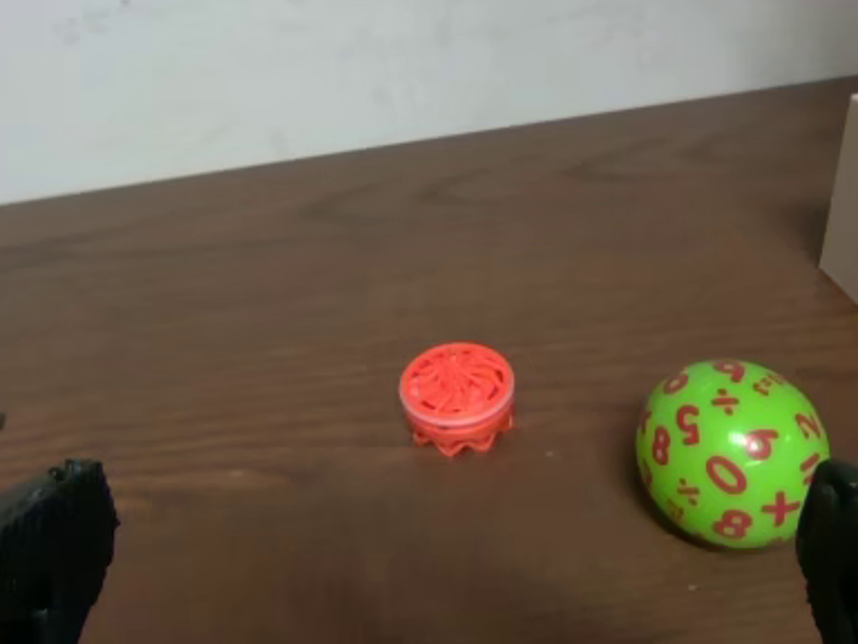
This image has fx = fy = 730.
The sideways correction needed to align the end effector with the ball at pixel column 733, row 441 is 0.095m right.
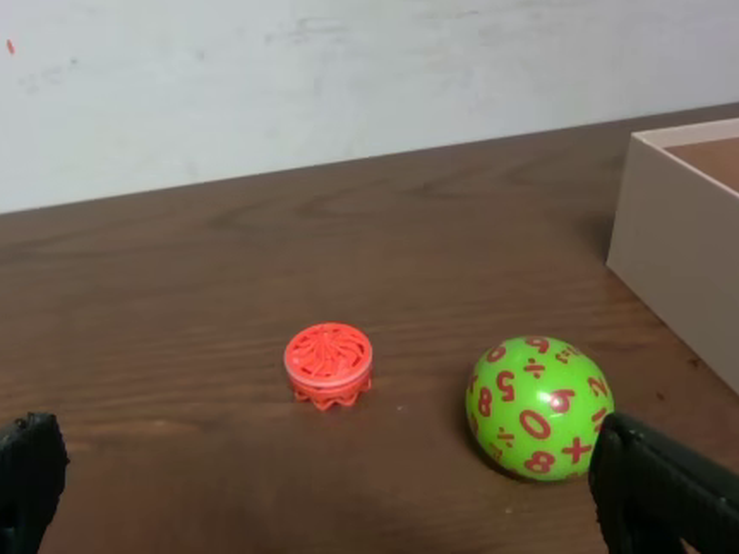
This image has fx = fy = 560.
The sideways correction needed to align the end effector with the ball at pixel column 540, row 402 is 0.095m right.
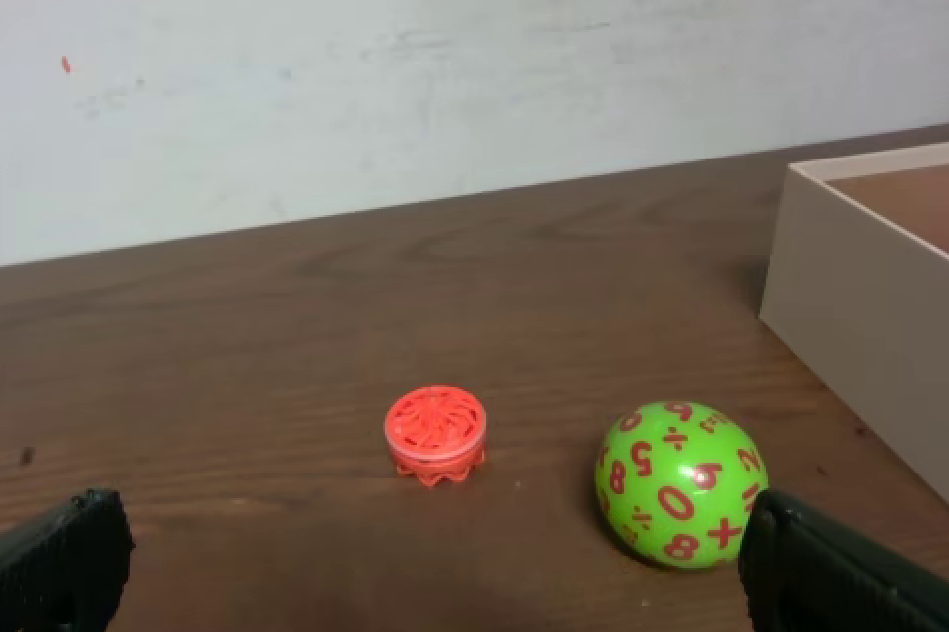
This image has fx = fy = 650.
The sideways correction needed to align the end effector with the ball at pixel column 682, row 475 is 0.095m right.
